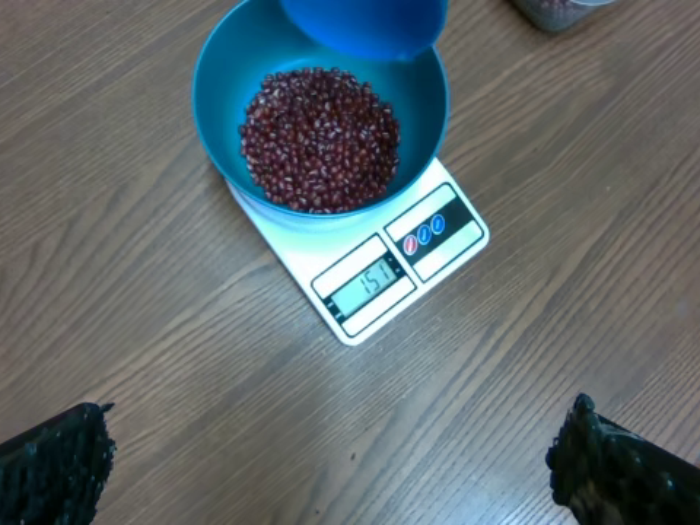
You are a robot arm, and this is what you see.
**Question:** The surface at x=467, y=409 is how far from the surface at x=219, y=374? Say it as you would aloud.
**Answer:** Twenty centimetres.

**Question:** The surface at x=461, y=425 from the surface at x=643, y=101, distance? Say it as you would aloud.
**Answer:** Thirty-four centimetres.

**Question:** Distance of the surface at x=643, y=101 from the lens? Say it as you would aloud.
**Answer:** Forty-four centimetres.

